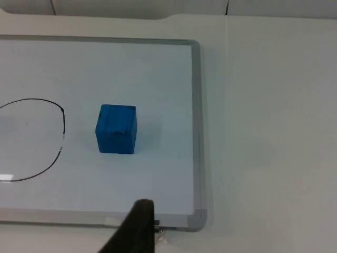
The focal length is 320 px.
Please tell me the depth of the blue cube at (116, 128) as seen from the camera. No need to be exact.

Estimated at 17 inches.

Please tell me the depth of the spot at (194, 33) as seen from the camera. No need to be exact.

Estimated at 26 inches.

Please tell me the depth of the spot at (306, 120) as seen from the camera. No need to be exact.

Estimated at 20 inches.

